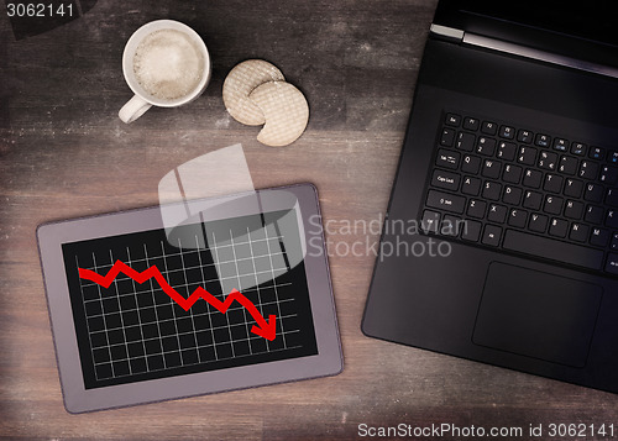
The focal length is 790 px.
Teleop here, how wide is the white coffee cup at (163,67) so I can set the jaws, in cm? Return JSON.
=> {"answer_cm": 8}
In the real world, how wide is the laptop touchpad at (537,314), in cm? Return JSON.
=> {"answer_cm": 11}
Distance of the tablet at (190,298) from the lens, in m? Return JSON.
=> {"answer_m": 0.74}
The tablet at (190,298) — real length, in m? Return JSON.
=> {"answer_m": 0.26}
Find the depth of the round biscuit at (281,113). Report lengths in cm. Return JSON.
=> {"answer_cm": 73}
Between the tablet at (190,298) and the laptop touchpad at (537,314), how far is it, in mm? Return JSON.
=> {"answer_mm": 320}
